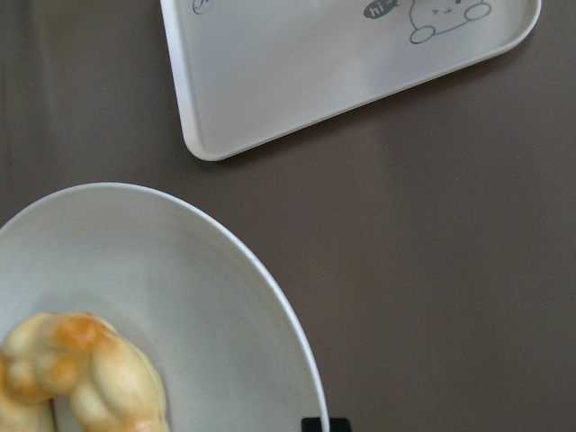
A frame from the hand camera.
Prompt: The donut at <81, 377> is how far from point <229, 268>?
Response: Close to 8.0 cm.

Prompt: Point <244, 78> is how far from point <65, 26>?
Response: Close to 27.9 cm.

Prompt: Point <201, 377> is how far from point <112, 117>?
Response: Close to 36.0 cm.

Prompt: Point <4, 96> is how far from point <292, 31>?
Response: Close to 41.3 cm.

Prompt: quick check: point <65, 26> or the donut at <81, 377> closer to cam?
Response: I'd say the donut at <81, 377>.

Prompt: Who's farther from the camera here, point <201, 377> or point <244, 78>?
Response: Point <244, 78> is the farther one.

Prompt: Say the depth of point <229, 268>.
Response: That's 17.5 cm.

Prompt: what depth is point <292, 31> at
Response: That's 37.2 cm.

